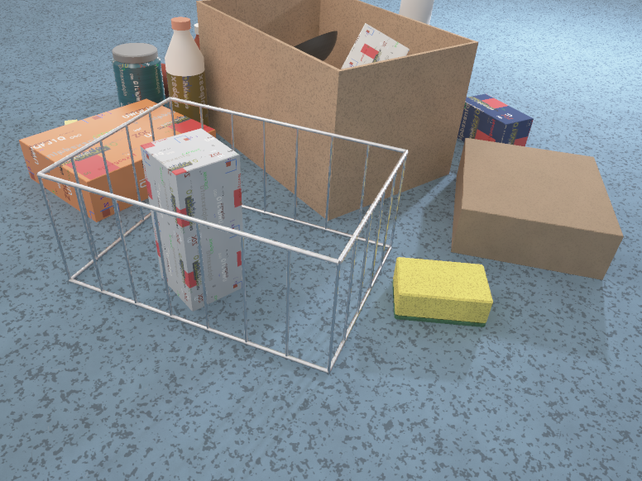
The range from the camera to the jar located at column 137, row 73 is 956mm.
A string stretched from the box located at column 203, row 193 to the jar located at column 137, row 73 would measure 530mm.
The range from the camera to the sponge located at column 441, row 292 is 604mm.
